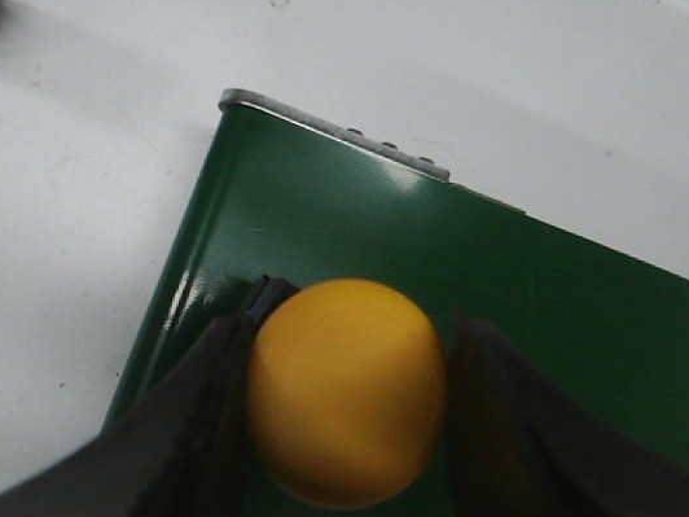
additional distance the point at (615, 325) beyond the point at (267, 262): 0.034 meters.
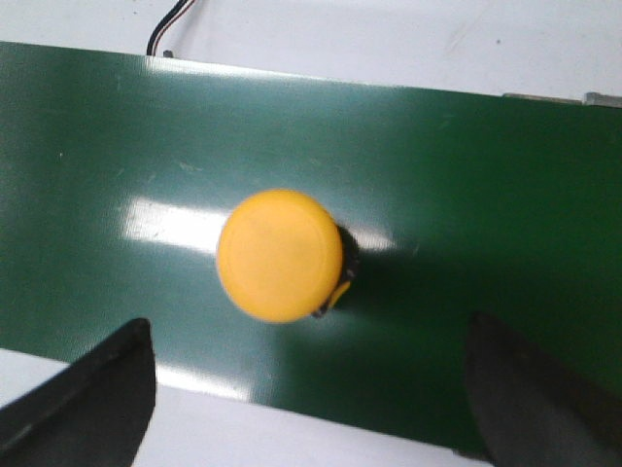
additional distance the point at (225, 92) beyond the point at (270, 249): 0.100 meters.
